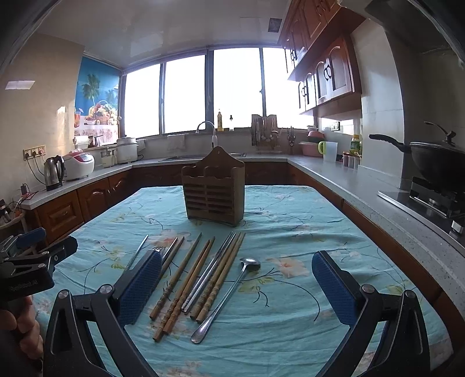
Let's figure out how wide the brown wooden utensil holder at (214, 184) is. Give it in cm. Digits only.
15.7

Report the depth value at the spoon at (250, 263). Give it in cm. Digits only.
27.9

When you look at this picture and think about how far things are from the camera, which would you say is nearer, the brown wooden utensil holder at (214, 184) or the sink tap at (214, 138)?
brown wooden utensil holder

